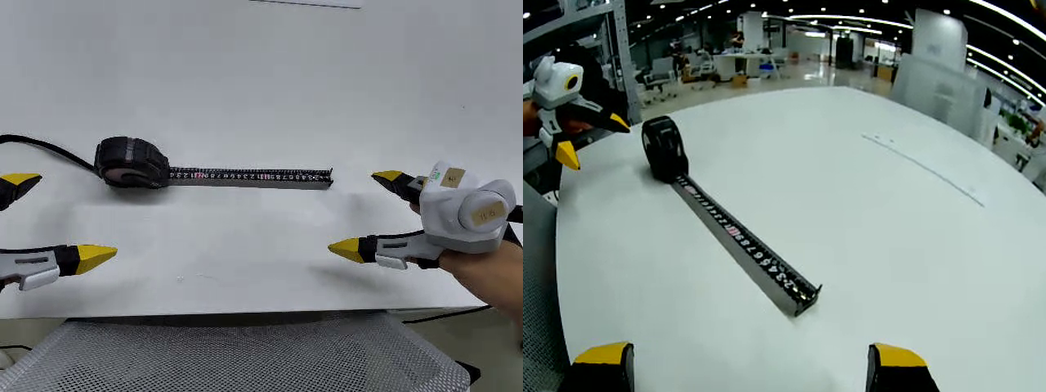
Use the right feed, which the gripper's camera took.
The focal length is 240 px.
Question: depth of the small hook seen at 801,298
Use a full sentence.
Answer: In camera coordinates, the small hook seen at 801,298 has a depth of 17.2 cm.

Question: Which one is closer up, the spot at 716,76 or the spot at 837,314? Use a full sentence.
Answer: Out of the spot at 716,76 and the spot at 837,314, closest to the camera is the spot at 837,314.

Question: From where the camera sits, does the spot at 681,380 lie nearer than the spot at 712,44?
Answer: Yes

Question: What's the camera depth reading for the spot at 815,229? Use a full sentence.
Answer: The distance between the lens and the spot at 815,229 is 24.3 cm.

